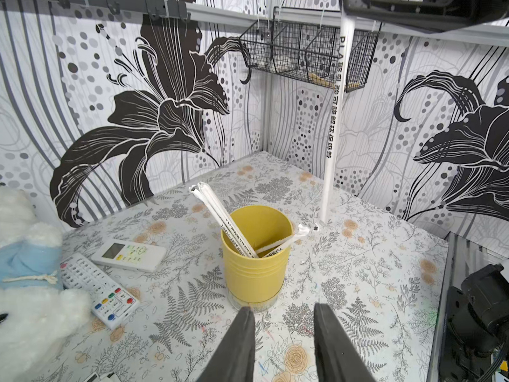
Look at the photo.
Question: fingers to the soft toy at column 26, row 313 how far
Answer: 38.6 cm from the fingertips.

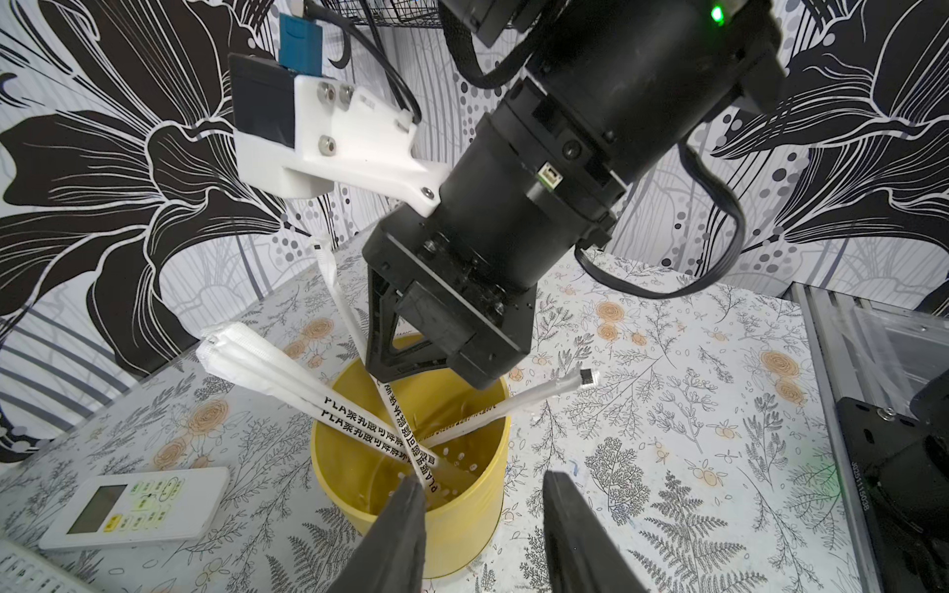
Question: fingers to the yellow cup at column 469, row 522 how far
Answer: 11.4 cm from the fingertips.

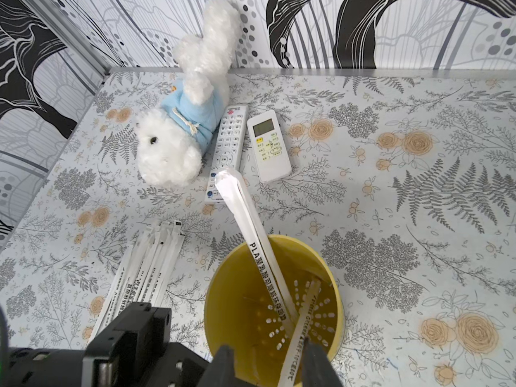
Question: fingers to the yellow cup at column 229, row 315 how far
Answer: 18.3 cm from the fingertips.

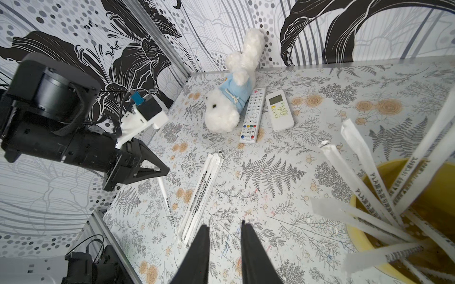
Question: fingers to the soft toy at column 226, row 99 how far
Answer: 39.6 cm from the fingertips.

